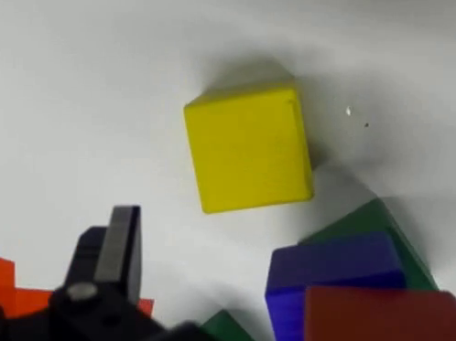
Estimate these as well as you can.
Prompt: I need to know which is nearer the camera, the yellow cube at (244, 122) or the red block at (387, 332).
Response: the red block

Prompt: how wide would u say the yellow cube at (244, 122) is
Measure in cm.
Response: 4.9cm

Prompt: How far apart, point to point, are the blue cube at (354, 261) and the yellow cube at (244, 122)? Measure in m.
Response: 0.074m

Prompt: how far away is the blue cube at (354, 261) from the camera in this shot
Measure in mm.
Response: 236mm

